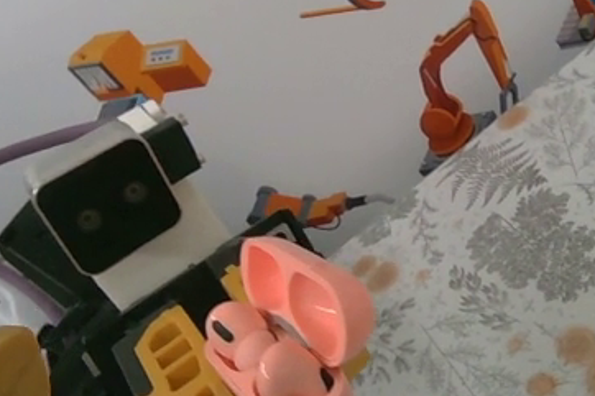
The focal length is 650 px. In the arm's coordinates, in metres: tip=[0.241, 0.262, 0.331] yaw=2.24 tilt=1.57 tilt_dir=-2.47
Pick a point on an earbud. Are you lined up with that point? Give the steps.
Earbud: at (240, 336)
Spot straight below the gripper: below the picture
Error right in the picture ≈ -0.066 m
Error up in the picture ≈ 0.069 m
Picture right, in the arm's axes = (cos(yaw), sin(yaw)) = (cos(2.24), sin(2.24)) = (-0.620, 0.784)
Picture up, in the arm's axes = (-sin(yaw), cos(yaw)) = (-0.784, -0.620)
Move = error right × picture right + error up × picture up = -0.066 × (-0.620, 0.784) + 0.069 × (-0.784, -0.620) = (-0.013, -0.095) m
Goal = tip + move = (0.241, 0.262) + (-0.013, -0.095) = (0.228, 0.167) m
Distance to move = √((-0.013)² + (-0.095)²) = 0.096 m
Lined up (within 0.02 m)? 0.096 ≥ 0.02, so no
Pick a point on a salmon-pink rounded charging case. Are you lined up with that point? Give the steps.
Salmon-pink rounded charging case: at (303, 291)
Spot straight below the gripper: below the picture
Error right in the picture ≈ -0.043 m
Error up in the picture ≈ 0.073 m
Picture right, in the arm's axes = (cos(yaw), sin(yaw)) = (cos(2.24), sin(2.24)) = (-0.620, 0.784)
Picture up, in the arm's axes = (-sin(yaw), cos(yaw)) = (-0.784, -0.620)
Move = error right × picture right + error up × picture up = -0.043 × (-0.620, 0.784) + 0.073 × (-0.784, -0.620) = (-0.031, -0.079) m
Goal = tip + move = (0.241, 0.262) + (-0.031, -0.079) = (0.210, 0.183) m
Distance to move = √((-0.031)² + (-0.079)²) = 0.085 m
Lined up (within 0.02 m)? 0.085 ≥ 0.02, so no
